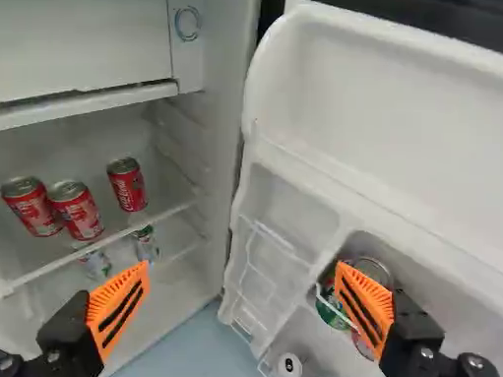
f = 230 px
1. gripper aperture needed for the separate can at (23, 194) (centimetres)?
~5.7 cm
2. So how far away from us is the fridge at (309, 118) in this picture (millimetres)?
~283 mm
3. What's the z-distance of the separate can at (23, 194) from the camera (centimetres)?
~36.7 cm
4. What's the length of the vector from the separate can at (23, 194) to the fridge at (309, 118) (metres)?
~0.446 m
